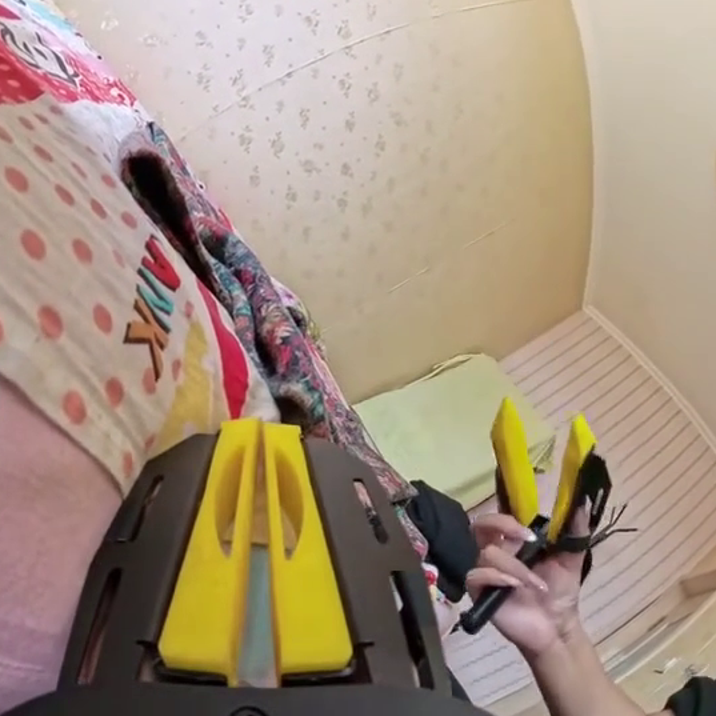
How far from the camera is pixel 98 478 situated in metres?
0.070

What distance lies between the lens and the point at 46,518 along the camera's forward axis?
53 mm

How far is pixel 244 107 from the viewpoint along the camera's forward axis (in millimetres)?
1219

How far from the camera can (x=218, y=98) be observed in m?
1.154

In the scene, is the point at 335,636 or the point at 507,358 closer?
the point at 335,636

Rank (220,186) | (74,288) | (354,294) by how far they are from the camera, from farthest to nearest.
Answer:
(354,294) → (220,186) → (74,288)

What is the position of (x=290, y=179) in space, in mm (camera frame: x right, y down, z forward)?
(-240, -732, 1462)

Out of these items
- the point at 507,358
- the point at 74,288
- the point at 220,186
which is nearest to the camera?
the point at 74,288

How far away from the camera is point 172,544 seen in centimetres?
6.7

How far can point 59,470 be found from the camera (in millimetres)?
60

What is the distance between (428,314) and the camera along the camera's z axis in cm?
220.6

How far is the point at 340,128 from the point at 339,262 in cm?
60.1

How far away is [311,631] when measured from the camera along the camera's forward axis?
58 millimetres

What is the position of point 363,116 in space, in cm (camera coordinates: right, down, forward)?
(7.2, -99.6, 143.9)

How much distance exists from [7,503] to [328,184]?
5.515ft

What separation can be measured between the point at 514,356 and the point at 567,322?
0.548 meters

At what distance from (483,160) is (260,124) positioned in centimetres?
109.4

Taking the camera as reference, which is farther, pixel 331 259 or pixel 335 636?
pixel 331 259

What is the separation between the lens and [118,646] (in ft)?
0.144

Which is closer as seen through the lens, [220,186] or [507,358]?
[220,186]

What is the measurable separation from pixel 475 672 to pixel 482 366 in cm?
185.2

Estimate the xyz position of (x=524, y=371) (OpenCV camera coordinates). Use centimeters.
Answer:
(118.2, 5.4, 261.3)

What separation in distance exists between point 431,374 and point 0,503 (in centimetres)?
249.8
